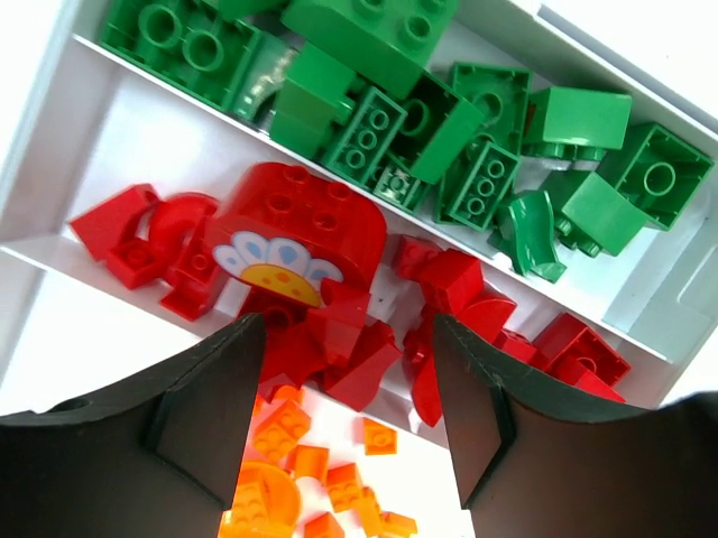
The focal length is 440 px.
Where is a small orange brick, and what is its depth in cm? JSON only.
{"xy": [307, 460], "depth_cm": 21.5}
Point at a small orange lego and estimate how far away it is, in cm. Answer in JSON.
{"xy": [379, 437], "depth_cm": 21.2}
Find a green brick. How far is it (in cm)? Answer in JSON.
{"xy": [659, 170], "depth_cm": 17.8}
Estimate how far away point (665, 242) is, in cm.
20.7
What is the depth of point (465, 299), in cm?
17.3
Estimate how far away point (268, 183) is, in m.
0.16
